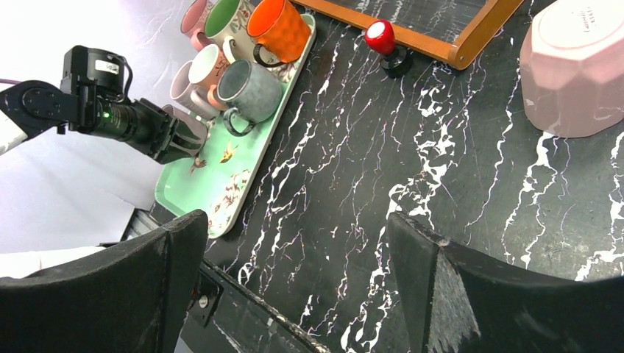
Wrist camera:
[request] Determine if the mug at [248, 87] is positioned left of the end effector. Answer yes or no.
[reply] Yes
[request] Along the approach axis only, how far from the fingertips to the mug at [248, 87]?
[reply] 0.353 m
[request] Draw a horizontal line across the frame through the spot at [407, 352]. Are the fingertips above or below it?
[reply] Above
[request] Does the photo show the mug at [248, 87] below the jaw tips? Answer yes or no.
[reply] No
